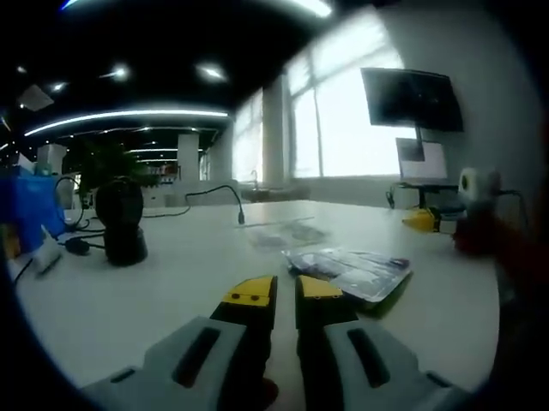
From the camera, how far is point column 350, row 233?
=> 0.43 metres.
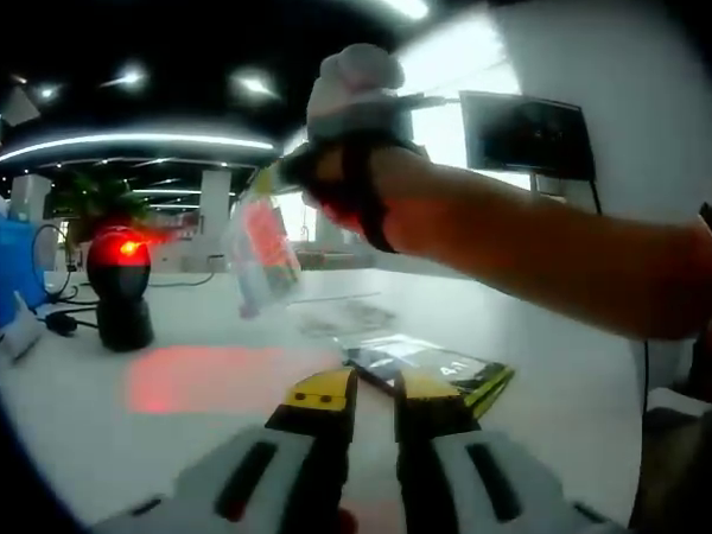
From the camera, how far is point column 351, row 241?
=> 2.46 metres.
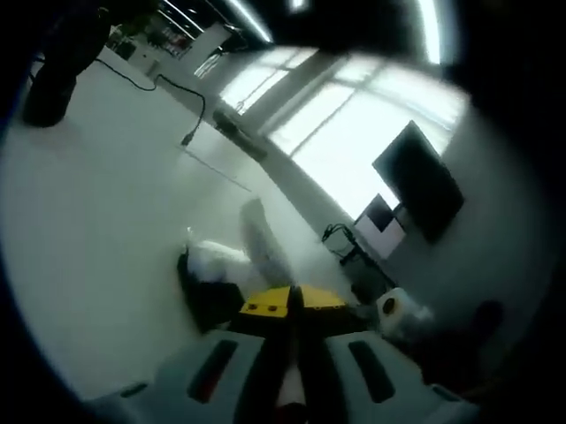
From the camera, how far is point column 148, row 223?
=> 0.17 metres.
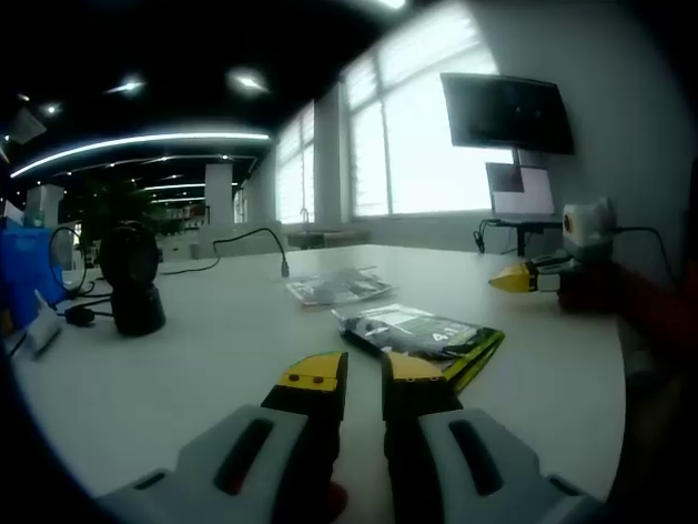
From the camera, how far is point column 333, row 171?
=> 2.49 metres.
